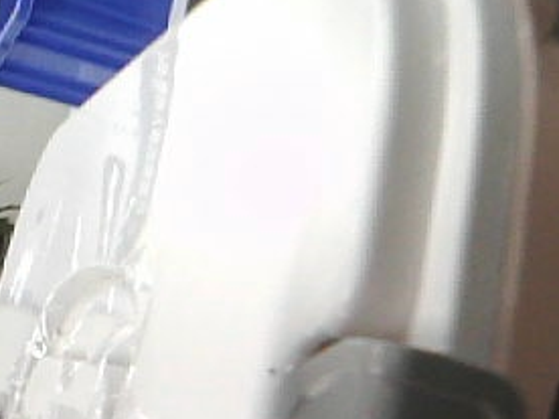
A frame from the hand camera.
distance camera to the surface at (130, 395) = 6.9in
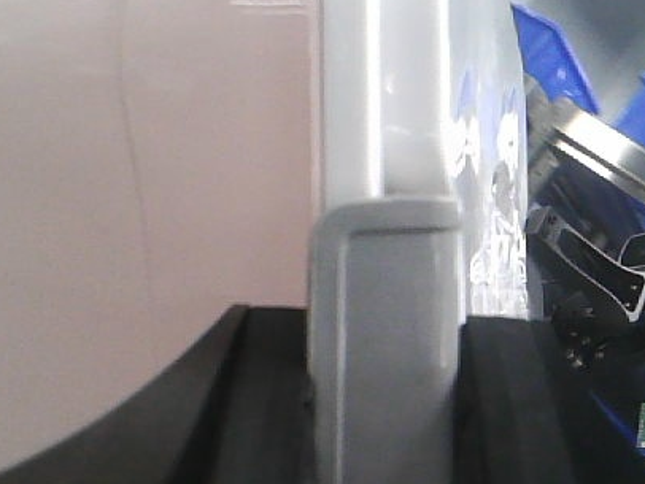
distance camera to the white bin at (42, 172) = 7.3in
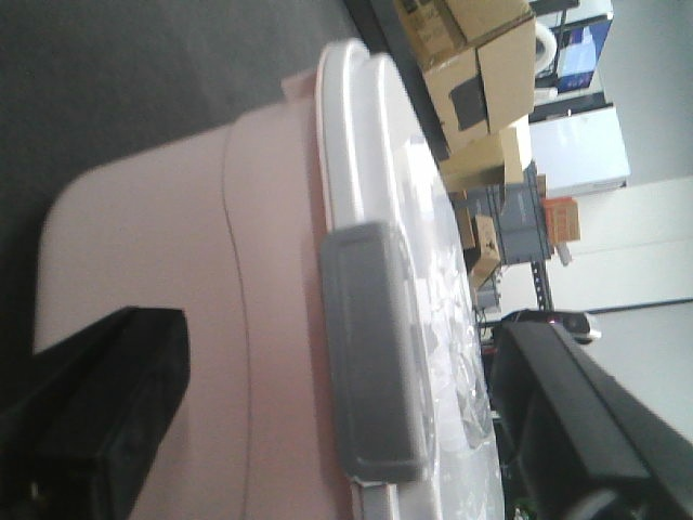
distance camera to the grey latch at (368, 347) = 4.7in
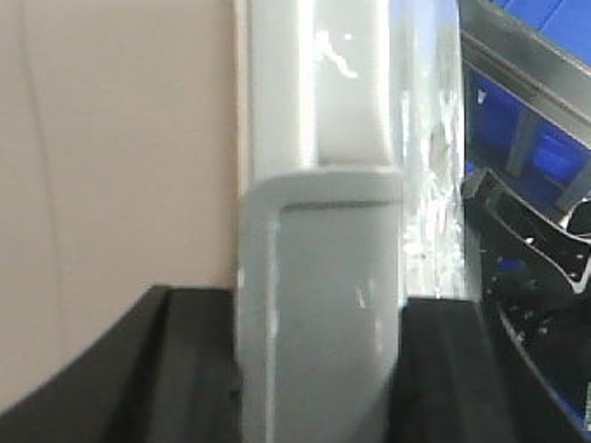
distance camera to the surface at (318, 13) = 4.1in
